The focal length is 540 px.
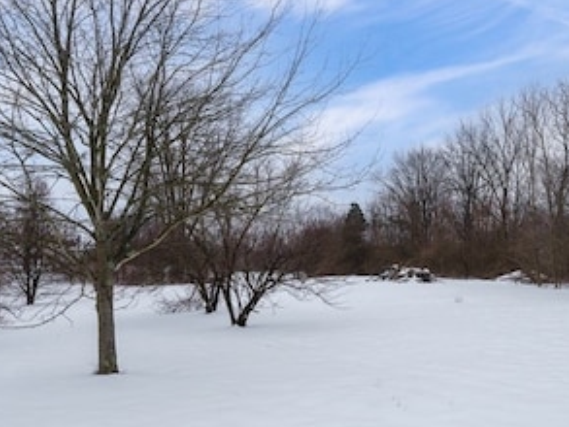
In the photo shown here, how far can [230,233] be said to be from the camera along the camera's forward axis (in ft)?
42.7

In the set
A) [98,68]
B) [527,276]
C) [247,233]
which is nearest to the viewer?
[98,68]

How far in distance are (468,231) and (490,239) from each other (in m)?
3.18

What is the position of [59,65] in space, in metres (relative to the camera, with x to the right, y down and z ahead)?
(-2.47, -1.63, 6.50)

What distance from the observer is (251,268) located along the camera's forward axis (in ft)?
42.0

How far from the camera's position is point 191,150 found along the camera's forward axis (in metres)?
6.68

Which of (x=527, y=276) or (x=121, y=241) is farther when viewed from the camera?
(x=527, y=276)

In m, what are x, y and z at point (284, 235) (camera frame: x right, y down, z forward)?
(0.06, 0.56, 12.84)

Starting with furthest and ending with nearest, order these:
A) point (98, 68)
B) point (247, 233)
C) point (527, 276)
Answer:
point (527, 276)
point (247, 233)
point (98, 68)

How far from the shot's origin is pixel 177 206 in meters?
6.82

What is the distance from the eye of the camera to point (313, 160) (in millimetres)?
6628

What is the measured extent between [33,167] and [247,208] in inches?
97.2

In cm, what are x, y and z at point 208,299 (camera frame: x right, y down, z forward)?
(-200, 242, 1501)

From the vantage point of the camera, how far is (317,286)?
1586 centimetres

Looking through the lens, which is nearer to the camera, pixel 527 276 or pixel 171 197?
pixel 171 197

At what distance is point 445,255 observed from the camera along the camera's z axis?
118ft

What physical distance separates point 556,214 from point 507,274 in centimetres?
668

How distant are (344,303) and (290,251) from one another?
191 inches

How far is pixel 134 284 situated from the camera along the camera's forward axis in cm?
1613

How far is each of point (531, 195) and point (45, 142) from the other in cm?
2994

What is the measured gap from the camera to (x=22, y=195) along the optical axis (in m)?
6.38

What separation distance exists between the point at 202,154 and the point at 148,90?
38.1 inches

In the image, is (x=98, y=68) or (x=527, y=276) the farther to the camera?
(x=527, y=276)
